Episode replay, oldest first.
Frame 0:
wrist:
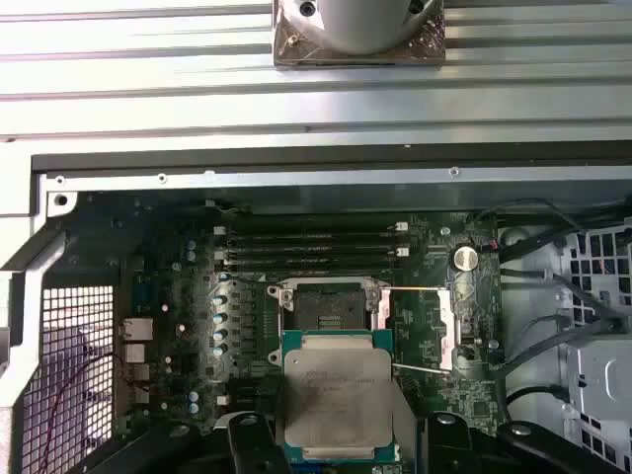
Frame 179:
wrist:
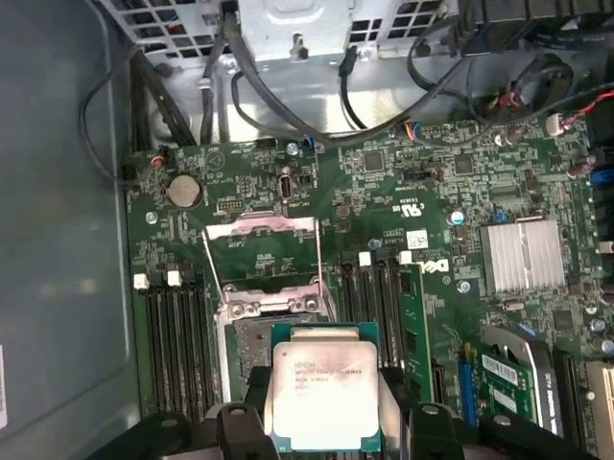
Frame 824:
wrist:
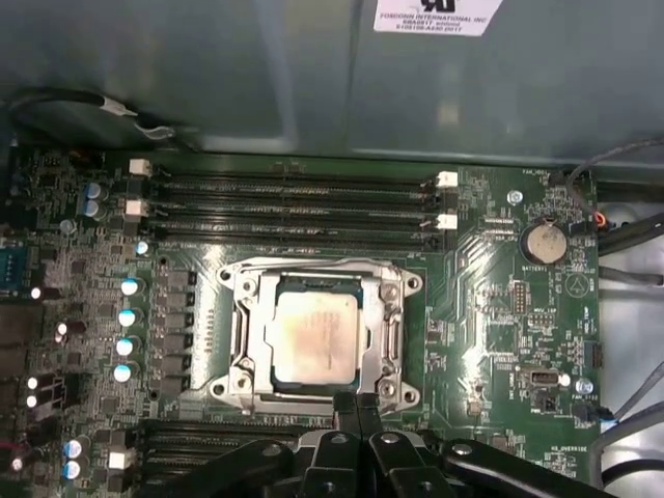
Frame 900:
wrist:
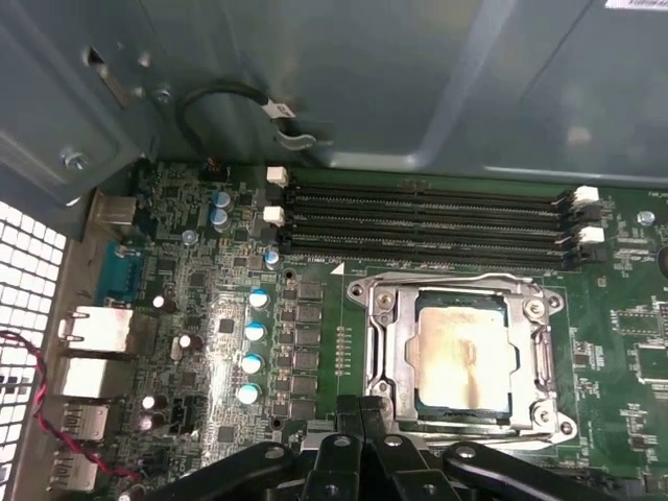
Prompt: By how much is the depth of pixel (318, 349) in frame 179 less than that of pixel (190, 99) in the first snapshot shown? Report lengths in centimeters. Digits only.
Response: 21.2

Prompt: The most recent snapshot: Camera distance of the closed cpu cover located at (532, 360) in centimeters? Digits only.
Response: 18.2

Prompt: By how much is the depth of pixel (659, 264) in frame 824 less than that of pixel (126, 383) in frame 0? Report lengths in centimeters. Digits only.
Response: 7.9

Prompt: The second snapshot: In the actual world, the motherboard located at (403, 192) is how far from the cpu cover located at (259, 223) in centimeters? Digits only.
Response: 9.5

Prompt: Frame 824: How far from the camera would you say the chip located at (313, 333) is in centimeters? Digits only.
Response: 19.6

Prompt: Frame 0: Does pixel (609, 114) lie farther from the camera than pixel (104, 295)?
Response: yes

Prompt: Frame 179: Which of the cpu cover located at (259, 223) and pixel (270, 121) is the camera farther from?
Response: pixel (270, 121)

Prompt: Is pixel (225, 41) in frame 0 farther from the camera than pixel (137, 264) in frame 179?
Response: yes

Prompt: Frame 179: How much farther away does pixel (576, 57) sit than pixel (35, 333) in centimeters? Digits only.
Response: 8.6

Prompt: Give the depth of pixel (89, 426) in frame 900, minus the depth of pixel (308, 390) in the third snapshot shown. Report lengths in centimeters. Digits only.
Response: -3.7

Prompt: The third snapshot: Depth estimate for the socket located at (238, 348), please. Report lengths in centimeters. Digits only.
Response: 20.1

